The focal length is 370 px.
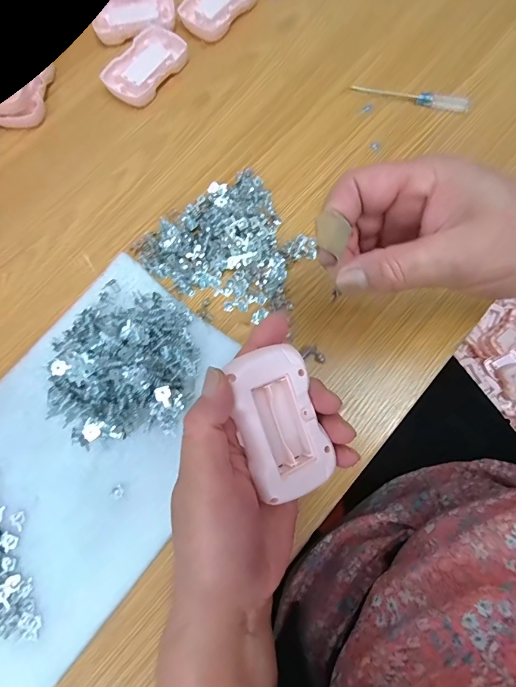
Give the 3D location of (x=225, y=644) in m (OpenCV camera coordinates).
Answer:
(-0.016, 0.151, 0.185)

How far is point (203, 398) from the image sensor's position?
18.7cm

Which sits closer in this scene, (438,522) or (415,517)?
(438,522)

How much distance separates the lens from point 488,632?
192mm

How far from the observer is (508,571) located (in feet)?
0.72

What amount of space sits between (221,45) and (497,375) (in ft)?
2.98

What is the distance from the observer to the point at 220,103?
0.38 meters

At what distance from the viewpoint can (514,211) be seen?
0.17 m

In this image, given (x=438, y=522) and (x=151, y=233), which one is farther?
(x=151, y=233)

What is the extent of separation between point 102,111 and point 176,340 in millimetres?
274

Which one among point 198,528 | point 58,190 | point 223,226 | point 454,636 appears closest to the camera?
point 198,528

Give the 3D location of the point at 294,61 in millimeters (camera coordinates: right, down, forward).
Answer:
(38, -294, 384)

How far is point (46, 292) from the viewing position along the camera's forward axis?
335 millimetres

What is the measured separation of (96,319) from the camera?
0.999ft

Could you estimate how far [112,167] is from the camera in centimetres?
36.4

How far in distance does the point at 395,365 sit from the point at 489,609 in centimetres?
16.5

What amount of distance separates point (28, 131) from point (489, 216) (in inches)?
17.05

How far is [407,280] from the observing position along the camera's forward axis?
18.4 cm

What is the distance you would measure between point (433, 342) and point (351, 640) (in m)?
0.23

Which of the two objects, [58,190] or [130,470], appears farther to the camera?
[58,190]

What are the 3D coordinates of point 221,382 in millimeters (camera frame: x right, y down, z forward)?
(-19, 20, 193)

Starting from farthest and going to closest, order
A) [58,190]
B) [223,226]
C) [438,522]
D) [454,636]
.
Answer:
[58,190] > [223,226] > [438,522] > [454,636]

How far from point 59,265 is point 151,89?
203mm
